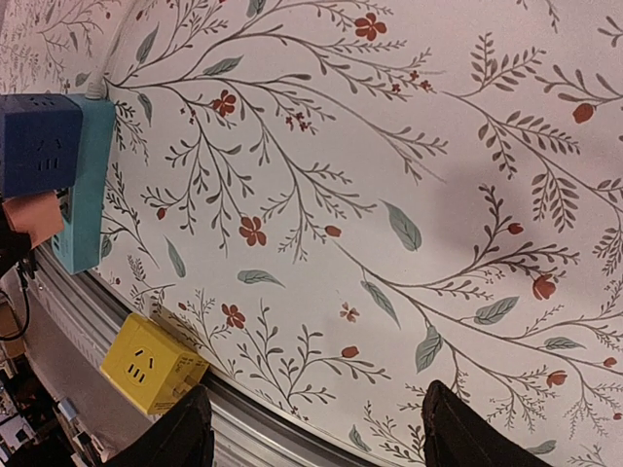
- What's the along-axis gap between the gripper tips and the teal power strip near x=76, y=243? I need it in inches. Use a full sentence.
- The gripper's remaining advance to be level with the teal power strip near x=76, y=243 is 6.0 inches.
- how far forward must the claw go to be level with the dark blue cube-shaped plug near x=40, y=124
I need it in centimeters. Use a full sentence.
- Depth-wise, along the approach, the dark blue cube-shaped plug near x=40, y=124 lies in front of the fingers by 10.3 centimeters.
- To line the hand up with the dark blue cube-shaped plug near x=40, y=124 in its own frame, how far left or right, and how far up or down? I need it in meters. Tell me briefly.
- It's 0.170 meters left and 0.085 meters up.
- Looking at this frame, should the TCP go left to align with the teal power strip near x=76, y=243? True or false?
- True.
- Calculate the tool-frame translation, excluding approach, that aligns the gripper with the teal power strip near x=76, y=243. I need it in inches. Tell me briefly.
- It's 8.1 inches left and 0.9 inches down.
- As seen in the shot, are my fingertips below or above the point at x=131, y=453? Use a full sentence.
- In the shot, the fingertips are above the point at x=131, y=453.
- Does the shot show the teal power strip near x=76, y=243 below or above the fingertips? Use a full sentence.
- The teal power strip near x=76, y=243 appears above the fingertips in the shot.
